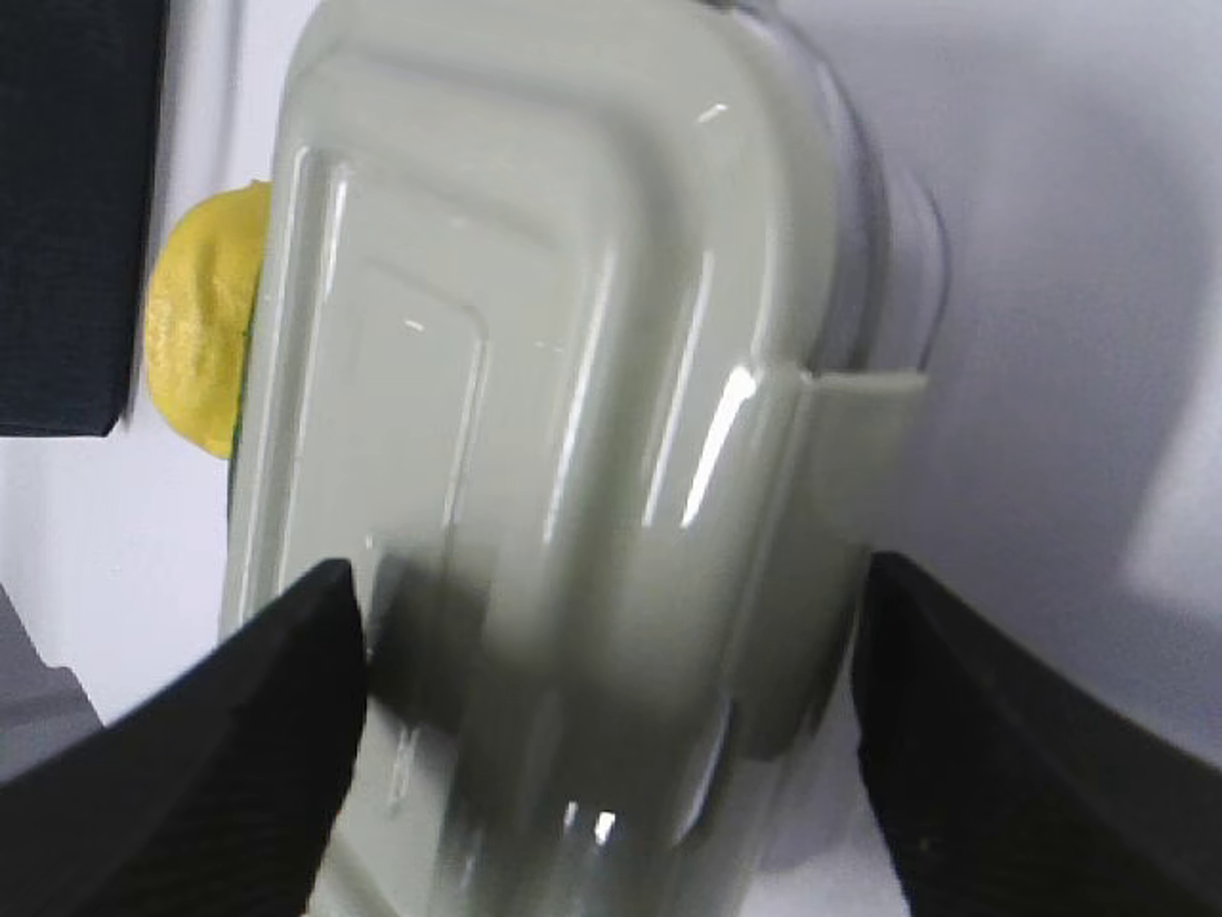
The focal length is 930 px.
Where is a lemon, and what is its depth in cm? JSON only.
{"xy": [191, 335], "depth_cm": 20.3}
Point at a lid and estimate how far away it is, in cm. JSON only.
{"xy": [554, 383], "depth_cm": 8.7}
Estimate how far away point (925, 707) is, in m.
0.097
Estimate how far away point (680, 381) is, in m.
0.080
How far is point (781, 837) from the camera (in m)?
0.146
